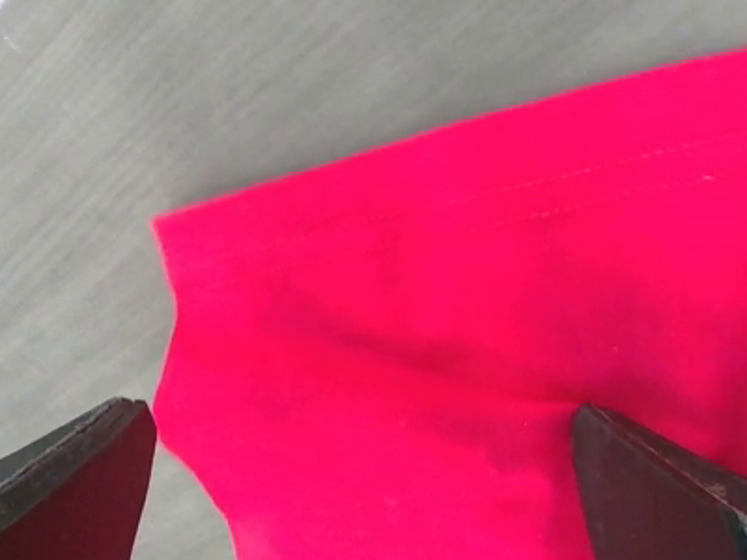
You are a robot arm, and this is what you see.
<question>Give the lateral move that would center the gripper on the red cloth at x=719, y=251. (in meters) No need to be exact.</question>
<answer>right 0.07 meters</answer>
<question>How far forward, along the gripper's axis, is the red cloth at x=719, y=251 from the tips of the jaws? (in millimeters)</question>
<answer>15 millimeters</answer>
